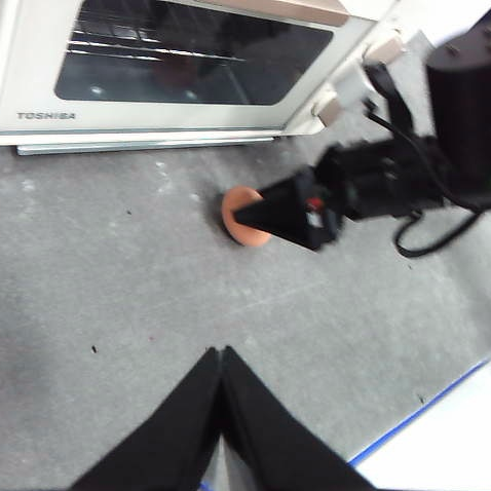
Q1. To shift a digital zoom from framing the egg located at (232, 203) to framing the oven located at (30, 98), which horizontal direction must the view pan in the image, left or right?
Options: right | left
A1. left

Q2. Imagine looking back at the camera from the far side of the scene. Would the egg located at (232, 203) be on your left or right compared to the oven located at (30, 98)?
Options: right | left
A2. left

